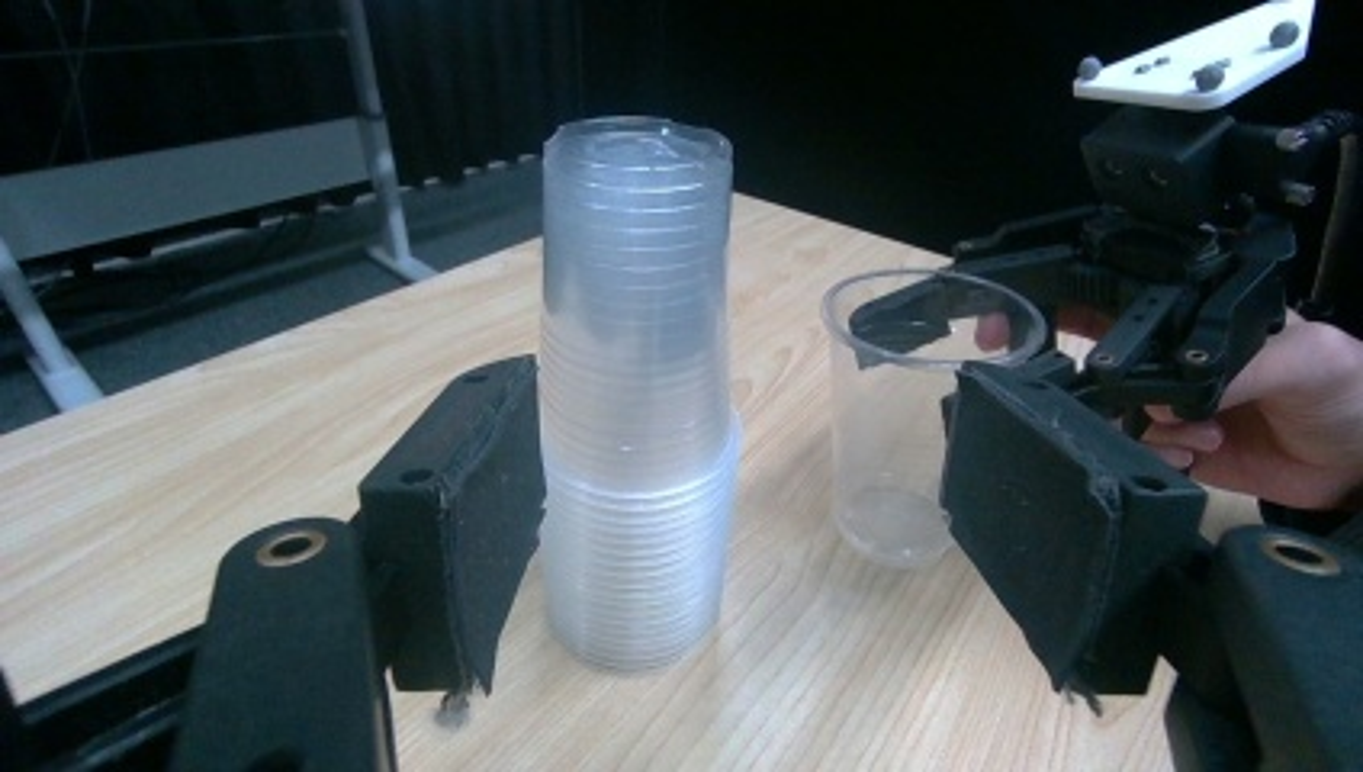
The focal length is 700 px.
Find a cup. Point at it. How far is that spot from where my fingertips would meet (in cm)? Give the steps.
Where the fingertips would meet: at (741, 433), depth ≈ 11.4 cm
Cup: at (895, 416), depth ≈ 22.0 cm
Forward = object depth − fingertip depth = 22.0 − 11.4 = 10.6 cm
Right of the fingertips ≈ 5.8 cm
Down from the fingertips ≈ 0.2 cm
Total distance = √(forward² + right² + down²) = √(10.6² + 5.8² + 0.2²) = 12.1 cm
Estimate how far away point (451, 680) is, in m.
0.076
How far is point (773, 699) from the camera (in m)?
0.252
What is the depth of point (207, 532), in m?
0.306
